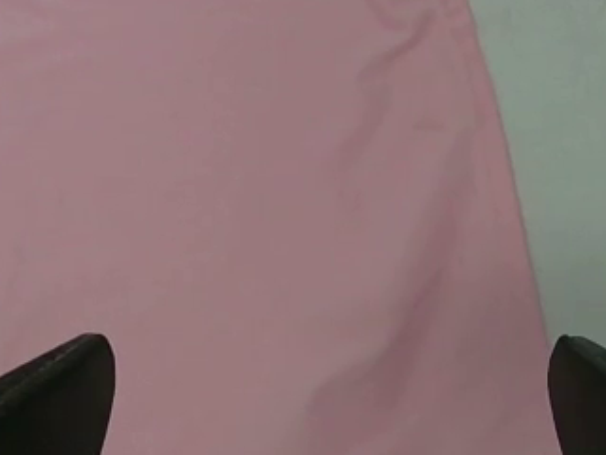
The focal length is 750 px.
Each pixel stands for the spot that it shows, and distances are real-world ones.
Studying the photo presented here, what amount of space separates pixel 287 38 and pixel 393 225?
147 millimetres

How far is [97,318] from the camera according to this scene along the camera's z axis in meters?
0.42

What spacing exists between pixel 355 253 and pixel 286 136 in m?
0.09

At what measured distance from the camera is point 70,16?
0.52 m

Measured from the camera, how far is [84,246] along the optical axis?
442 millimetres

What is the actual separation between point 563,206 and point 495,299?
0.208 ft

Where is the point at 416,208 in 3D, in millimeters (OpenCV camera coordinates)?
(62, -10, 407)

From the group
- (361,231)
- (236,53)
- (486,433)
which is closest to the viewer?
(486,433)

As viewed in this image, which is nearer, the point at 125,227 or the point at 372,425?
the point at 372,425

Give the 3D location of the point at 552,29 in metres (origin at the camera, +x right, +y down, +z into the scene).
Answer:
(0.147, -0.117, 0.435)

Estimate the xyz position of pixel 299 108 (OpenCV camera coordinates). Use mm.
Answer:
(-2, -71, 449)

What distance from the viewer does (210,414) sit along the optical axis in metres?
0.38

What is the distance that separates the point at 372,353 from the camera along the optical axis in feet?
1.24

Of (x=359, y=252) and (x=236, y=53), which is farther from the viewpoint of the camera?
(x=236, y=53)

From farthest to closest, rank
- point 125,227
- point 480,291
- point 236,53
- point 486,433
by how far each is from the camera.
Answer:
point 236,53 > point 125,227 > point 480,291 > point 486,433

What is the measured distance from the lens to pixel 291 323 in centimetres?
39.5

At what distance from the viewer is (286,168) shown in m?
0.43

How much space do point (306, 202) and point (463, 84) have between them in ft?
0.38

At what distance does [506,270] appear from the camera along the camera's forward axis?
382 mm

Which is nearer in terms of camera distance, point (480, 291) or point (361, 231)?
point (480, 291)

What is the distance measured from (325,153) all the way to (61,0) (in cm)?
23.3

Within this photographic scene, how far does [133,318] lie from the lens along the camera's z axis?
0.42 metres

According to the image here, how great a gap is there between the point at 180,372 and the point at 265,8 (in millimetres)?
239
